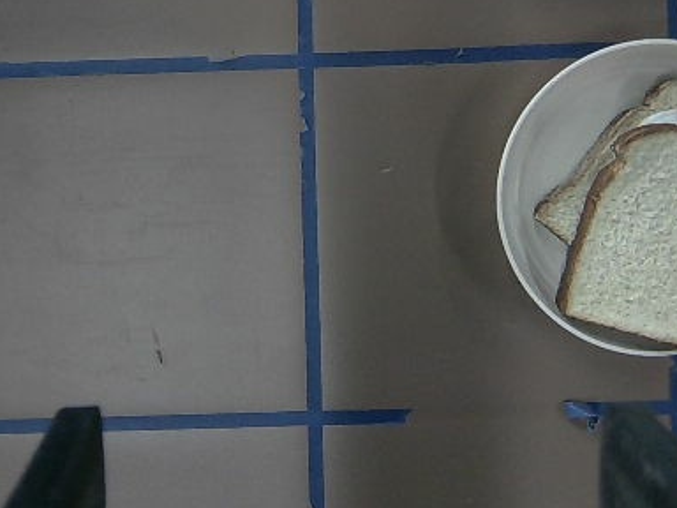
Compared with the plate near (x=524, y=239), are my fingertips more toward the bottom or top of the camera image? The fingertips are closer to the bottom edge than the plate near (x=524, y=239).
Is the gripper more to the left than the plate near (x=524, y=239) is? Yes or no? yes
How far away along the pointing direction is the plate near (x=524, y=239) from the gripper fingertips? Looking down the gripper's axis, the fingertips are behind the plate near (x=524, y=239) by 36.4 centimeters.
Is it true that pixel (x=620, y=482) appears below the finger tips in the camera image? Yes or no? Yes.
